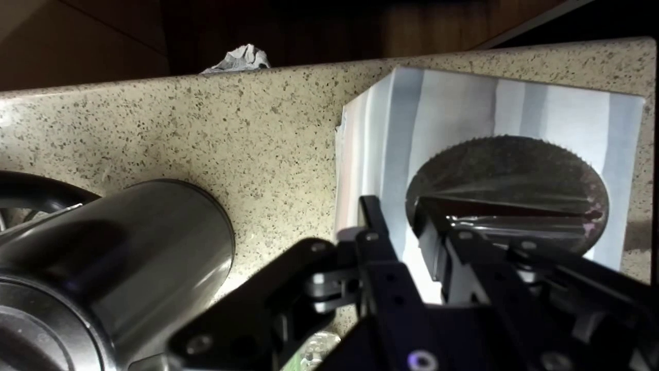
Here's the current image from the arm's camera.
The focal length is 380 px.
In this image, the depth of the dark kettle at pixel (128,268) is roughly 24.9cm.
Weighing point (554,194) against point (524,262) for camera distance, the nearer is point (524,262).
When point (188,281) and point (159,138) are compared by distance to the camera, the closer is point (188,281).
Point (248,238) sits 44.0cm from the camera.
